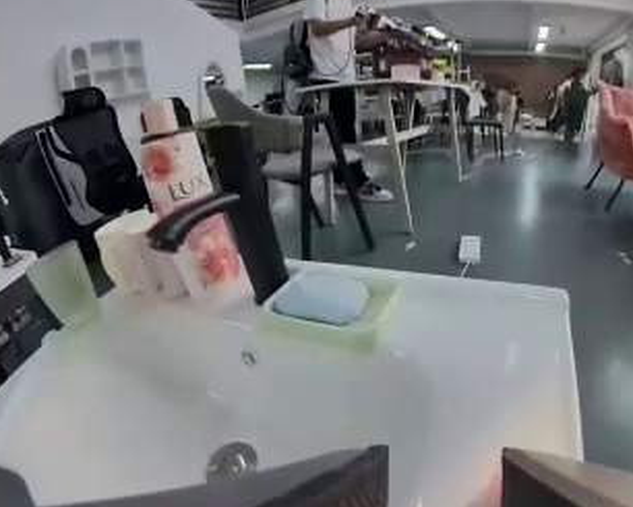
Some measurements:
Do you think the surface at x=503, y=336 or the surface at x=367, y=197 is closer to the camera?
The surface at x=503, y=336.
Find the real distance, not the image one, between the surface at x=367, y=197 and the surface at x=460, y=334. Measure in millimetres.
2080 mm.
Give the depth of the surface at x=377, y=284 relative to the camera. Measure in millimetres.
307 mm.
How far does the surface at x=377, y=284 sit from the surface at x=574, y=154? Measure in millimetres.
4390 mm.
Depth to the surface at x=485, y=321, please. Measure in millimetres.
244 mm.
How far back from the lens is the surface at x=460, y=334? Measure in millimetres.
238 mm.
Find out if the surface at x=445, y=340 is farther than 370 mm from the camera
Return a boolean.
False
What's the length of the vector from the surface at x=445, y=340 to the surface at x=503, y=336? Measure in millimetres.
52 mm.
